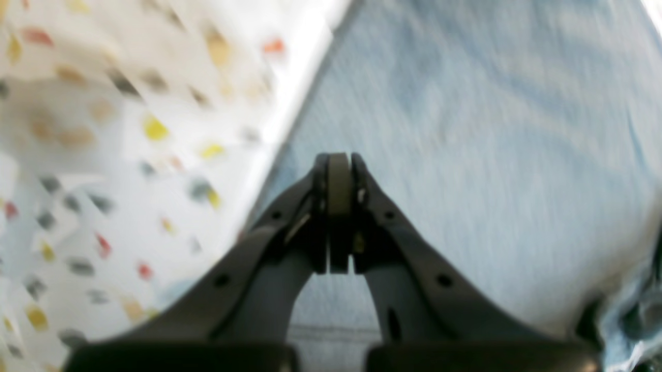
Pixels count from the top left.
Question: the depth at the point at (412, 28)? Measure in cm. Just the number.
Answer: 14.9

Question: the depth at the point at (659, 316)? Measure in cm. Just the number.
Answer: 34.1

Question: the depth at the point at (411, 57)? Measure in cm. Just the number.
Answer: 15.5

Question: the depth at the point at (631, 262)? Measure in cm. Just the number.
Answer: 31.5

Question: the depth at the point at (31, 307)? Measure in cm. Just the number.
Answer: 14.0

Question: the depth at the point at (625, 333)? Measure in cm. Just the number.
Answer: 34.7

